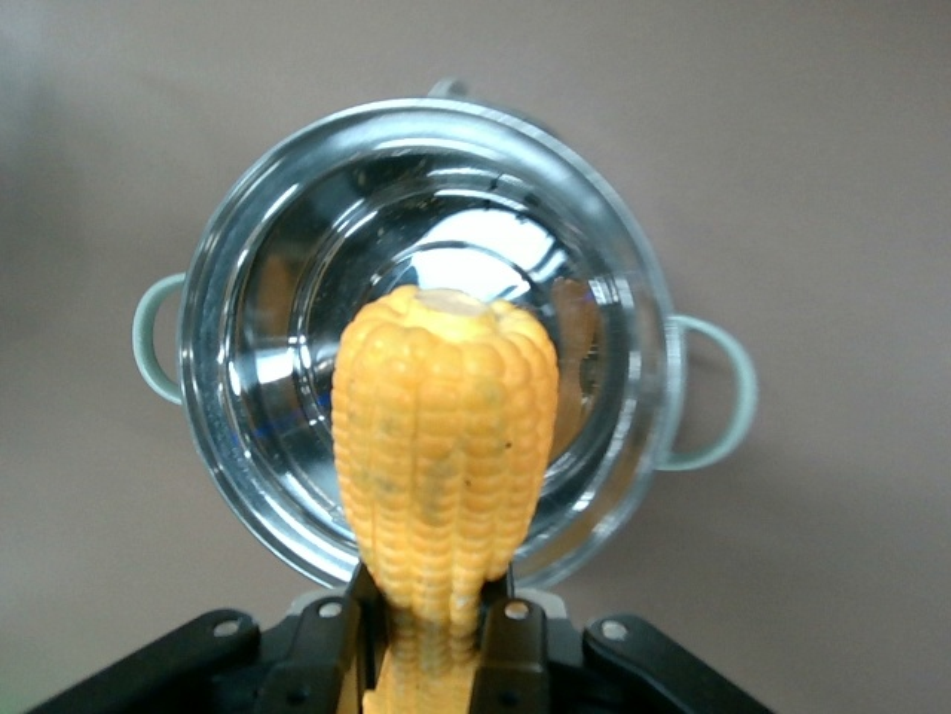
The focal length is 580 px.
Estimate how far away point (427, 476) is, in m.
0.108
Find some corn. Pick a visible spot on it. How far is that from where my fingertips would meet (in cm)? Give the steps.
Where the fingertips would meet: at (441, 568), depth: about 16.4 cm
Corn: at (443, 375), depth: about 10.3 cm
Ahead = object depth - fingertip depth = 10.3 - 16.4 = -6.1 cm
Right of the fingertips: about 0.4 cm
Down from the fingertips: about -5.7 cm
Distance = sqrt(ahead^2 + right^2 + down^2) = sqrt((-6.1)^2 + 0.4^2 + (-5.7)^2) = 8.4 cm
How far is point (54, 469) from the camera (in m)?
0.459
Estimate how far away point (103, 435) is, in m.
0.447
